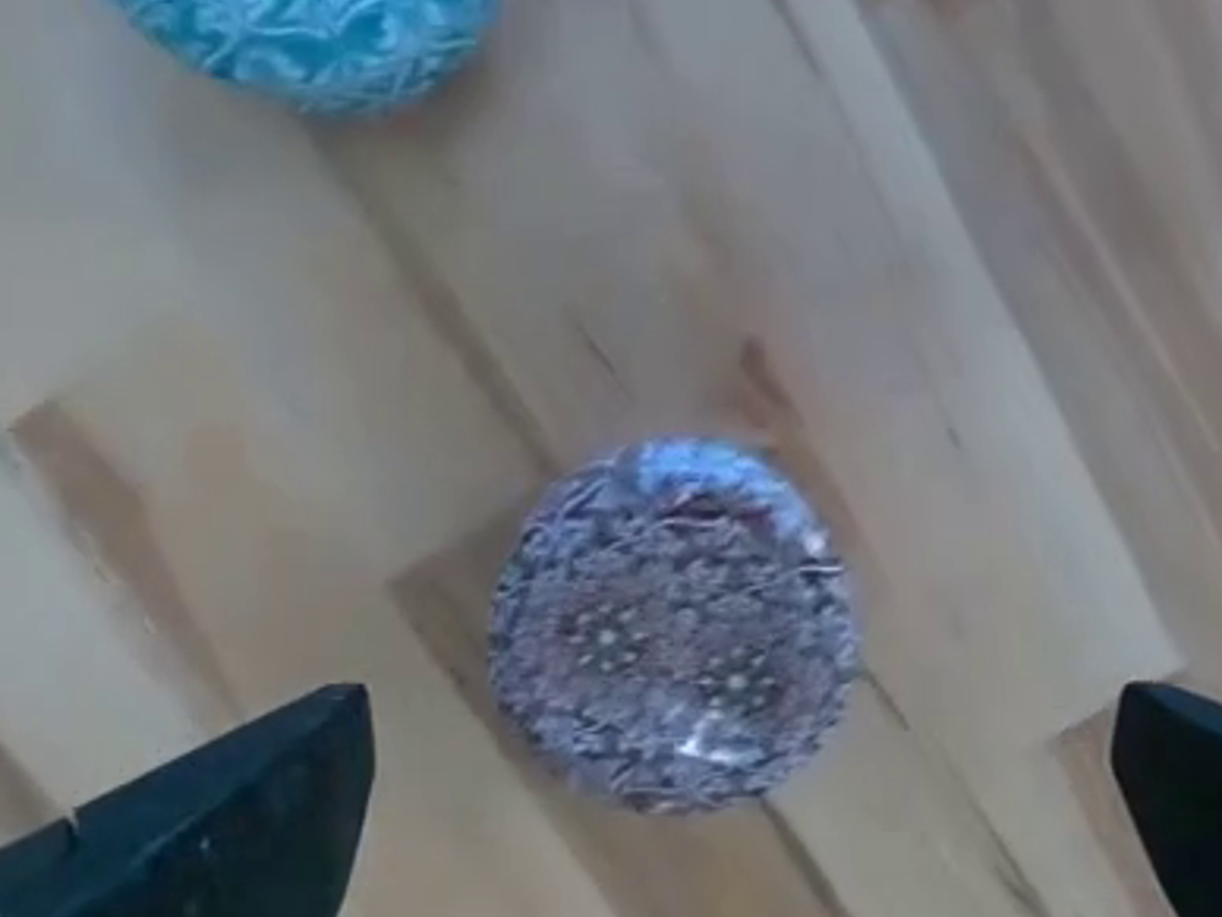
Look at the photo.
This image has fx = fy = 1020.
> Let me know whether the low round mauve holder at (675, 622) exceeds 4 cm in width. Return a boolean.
True
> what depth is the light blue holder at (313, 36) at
14.1 cm
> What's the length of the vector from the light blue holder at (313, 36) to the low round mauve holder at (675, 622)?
10.0 cm
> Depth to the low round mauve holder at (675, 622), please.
16.4 cm
